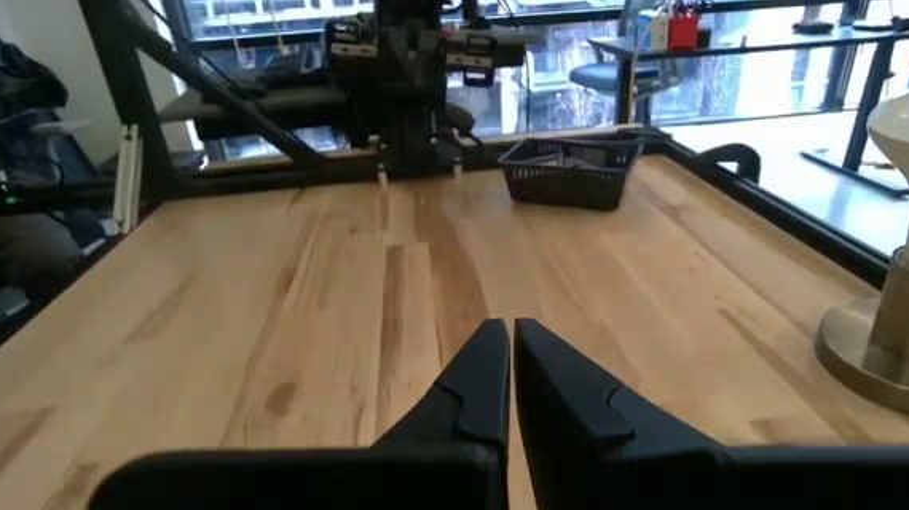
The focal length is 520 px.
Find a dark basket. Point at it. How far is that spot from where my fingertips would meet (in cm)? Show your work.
Where the fingertips would meet: pixel (521, 337), depth ≈ 10.9 cm
Dark basket: pixel (573, 169), depth ≈ 59.0 cm
Ahead = object depth - fingertip depth = 59.0 - 10.9 = 48.1 cm
Right of the fingertips ≈ 10.6 cm
Down from the fingertips ≈ -10.9 cm
Total distance = sqrt(ahead^2 + right^2 + down^2) = sqrt(48.1^2 + 10.6^2 + (-10.9)^2) = 50.4 cm
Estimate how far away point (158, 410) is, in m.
0.343
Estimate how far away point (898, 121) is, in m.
0.271
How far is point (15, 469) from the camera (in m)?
0.305
